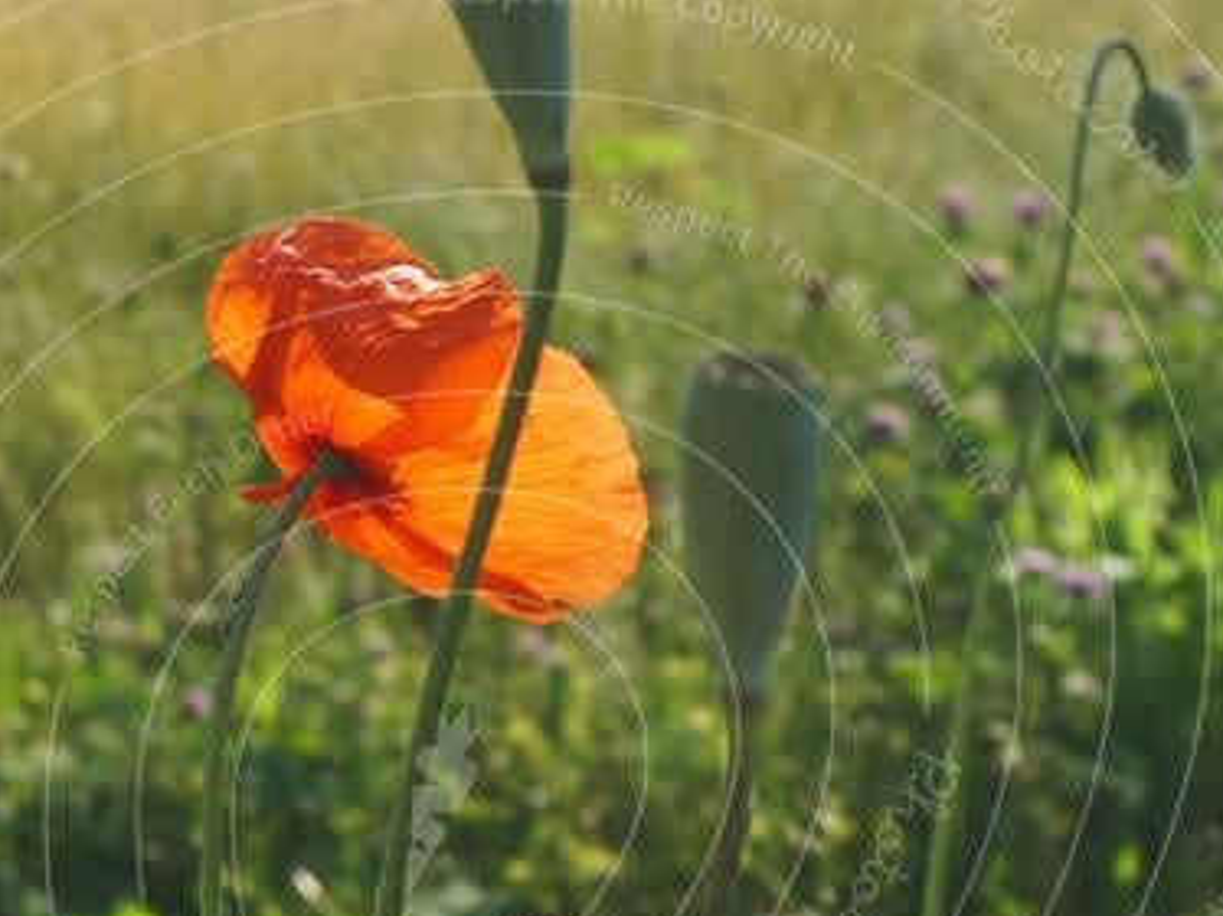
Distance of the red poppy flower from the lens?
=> 0.369 m
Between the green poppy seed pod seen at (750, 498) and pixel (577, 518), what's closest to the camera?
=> the green poppy seed pod seen at (750, 498)
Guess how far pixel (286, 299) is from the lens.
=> 0.367 m
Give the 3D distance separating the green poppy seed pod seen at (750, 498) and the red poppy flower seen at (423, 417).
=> 0.069 m
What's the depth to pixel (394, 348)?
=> 0.367 m
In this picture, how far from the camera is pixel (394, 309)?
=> 0.368 m
